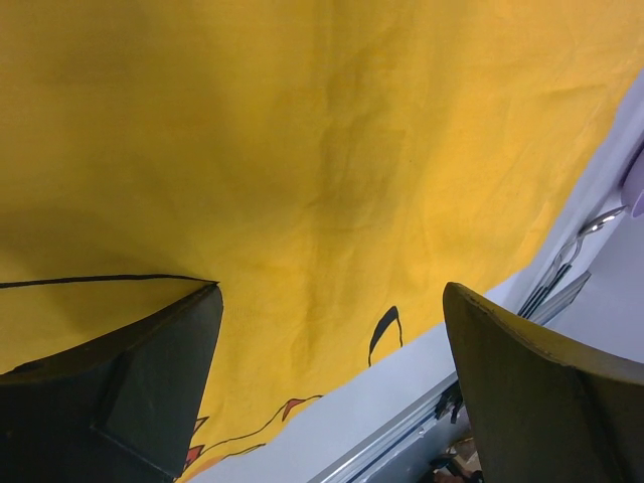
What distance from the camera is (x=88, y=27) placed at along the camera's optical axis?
0.261ft

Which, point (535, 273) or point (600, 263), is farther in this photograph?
point (600, 263)

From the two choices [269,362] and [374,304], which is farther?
[374,304]

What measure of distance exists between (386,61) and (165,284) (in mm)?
105

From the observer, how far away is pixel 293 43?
10.8 centimetres

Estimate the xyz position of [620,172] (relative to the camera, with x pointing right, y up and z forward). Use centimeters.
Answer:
(31.1, 7.4, 41.1)

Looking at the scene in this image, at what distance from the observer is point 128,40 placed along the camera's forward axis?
0.278 ft

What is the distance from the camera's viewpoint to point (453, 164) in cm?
19.8

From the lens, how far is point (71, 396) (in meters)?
0.066

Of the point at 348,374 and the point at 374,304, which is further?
the point at 348,374

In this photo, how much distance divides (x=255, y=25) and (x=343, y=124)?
0.047m

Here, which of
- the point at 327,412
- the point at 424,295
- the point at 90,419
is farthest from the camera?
the point at 327,412

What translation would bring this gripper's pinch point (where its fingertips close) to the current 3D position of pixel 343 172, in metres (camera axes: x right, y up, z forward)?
(0.005, 0.046, 0.002)

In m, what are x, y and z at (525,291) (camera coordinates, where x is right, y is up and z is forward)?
(0.236, -0.059, 0.465)

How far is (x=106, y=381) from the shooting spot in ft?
0.247

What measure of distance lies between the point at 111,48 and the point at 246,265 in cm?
8.3

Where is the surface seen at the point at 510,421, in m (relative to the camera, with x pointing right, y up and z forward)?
(0.043, -0.042, 0.092)

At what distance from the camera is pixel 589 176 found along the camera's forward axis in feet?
1.146

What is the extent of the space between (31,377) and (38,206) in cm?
4.9

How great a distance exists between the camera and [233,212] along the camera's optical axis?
0.428ft

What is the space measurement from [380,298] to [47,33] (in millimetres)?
195

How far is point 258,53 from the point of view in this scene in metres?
0.104

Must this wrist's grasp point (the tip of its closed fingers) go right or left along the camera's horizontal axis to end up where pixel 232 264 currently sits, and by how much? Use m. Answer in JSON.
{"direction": "left", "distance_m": 0.035}

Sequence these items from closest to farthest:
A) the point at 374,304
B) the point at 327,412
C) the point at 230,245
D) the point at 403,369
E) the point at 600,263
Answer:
1. the point at 230,245
2. the point at 374,304
3. the point at 327,412
4. the point at 403,369
5. the point at 600,263

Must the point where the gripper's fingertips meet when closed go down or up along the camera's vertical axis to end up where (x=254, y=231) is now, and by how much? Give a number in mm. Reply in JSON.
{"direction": "up", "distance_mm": 23}

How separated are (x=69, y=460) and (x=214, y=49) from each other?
0.303ft

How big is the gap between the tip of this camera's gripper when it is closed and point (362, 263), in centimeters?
5.3
